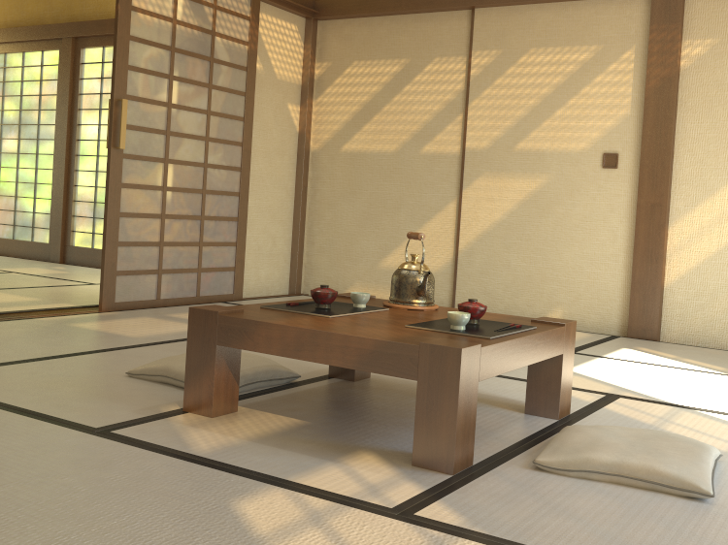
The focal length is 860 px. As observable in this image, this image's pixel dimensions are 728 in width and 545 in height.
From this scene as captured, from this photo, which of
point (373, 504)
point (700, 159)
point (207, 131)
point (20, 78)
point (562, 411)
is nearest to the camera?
point (373, 504)

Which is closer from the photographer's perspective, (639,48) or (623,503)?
(623,503)

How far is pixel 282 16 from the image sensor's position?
6.59m

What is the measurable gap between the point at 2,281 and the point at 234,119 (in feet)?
7.13

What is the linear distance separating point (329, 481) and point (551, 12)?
450 cm

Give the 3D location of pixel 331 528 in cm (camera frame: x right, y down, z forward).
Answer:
(-7, 57, 193)

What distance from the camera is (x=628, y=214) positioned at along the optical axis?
5629 mm

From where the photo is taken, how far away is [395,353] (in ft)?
8.08

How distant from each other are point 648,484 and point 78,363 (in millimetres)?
2318

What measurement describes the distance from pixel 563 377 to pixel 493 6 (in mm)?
3717

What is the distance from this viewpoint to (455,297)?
6302mm

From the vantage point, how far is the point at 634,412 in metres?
3.33

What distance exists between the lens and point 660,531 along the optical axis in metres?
2.05

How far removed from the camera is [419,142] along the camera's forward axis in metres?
6.45

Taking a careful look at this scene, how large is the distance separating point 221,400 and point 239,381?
98 millimetres

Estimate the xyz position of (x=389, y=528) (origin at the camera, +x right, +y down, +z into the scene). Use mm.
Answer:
(57, 573, 1954)

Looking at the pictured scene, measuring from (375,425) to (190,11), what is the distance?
3.71 meters

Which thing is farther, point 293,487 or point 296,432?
point 296,432

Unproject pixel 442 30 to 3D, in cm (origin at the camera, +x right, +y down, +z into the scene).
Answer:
(58, -180, 632)

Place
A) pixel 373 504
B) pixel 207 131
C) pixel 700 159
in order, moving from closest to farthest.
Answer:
pixel 373 504
pixel 700 159
pixel 207 131

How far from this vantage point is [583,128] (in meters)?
5.76

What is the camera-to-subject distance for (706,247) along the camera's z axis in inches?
212
